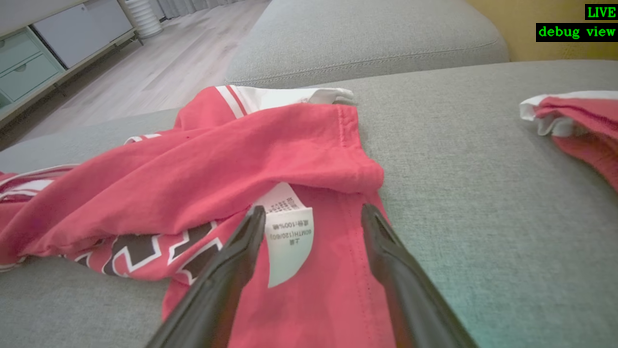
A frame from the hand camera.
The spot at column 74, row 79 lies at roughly 78.2 inches from the camera.
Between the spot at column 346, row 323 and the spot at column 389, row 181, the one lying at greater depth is the spot at column 389, row 181.
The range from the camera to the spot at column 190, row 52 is 71.7 inches.
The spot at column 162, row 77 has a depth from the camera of 61.7 inches.
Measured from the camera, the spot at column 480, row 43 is 15.0 inches away.
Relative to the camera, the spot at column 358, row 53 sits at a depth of 16.1 inches.
